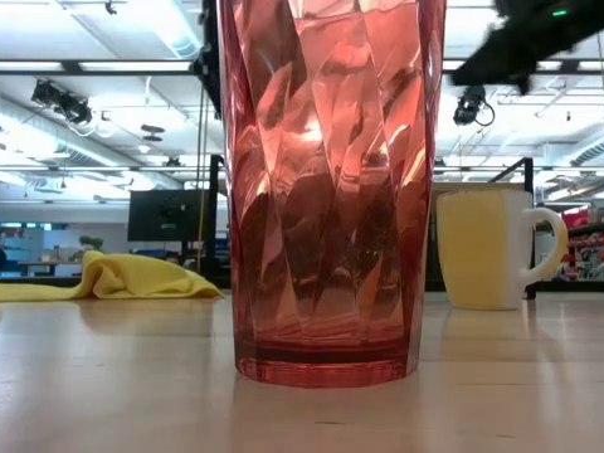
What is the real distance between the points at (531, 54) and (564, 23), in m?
0.043
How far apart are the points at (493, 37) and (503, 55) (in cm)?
2.7
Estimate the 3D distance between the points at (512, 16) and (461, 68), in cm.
10.5
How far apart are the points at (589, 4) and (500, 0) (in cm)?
11.0
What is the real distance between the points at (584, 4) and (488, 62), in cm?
11.0
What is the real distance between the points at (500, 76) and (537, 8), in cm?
8.1
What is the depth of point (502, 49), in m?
0.469
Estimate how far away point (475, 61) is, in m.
0.503
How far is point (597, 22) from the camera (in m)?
0.454
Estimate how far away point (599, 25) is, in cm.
45.8
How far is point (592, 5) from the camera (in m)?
0.445
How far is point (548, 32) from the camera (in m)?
0.463
